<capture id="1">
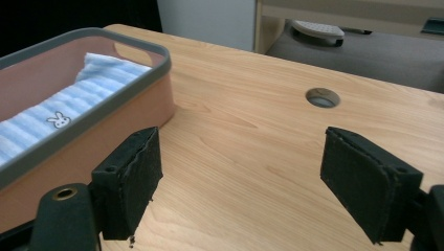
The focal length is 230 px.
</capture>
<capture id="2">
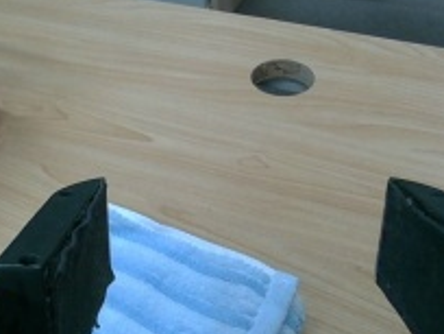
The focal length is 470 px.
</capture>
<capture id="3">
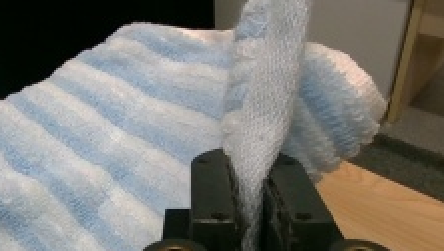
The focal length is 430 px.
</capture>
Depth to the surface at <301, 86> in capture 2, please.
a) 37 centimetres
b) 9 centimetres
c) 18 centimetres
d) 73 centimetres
a
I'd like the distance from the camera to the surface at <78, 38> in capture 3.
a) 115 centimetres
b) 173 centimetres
a
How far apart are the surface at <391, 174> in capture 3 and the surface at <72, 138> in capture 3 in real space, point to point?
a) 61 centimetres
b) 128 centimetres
b
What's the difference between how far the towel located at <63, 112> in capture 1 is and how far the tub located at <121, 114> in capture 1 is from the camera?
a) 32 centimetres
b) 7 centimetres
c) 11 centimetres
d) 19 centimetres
b
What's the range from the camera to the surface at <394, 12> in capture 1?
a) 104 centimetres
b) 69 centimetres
a
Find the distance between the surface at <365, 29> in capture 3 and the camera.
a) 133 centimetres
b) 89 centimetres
a
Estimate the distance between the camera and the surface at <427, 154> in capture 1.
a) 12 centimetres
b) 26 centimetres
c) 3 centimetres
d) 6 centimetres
b
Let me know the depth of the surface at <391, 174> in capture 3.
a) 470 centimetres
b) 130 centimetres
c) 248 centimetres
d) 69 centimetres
b
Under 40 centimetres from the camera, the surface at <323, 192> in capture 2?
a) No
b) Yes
b
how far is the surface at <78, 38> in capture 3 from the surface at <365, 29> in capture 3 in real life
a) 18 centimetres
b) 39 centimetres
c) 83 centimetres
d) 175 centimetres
c
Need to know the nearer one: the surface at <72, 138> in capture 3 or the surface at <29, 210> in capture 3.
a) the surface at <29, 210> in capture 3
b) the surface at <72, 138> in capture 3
a
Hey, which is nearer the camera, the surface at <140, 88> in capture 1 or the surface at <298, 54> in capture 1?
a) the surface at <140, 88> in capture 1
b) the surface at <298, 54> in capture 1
a
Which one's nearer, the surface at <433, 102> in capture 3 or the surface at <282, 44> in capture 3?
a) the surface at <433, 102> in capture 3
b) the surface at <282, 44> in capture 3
b
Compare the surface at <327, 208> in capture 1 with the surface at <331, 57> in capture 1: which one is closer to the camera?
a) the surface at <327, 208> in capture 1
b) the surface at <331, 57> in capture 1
a
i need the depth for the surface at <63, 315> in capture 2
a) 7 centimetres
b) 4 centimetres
a
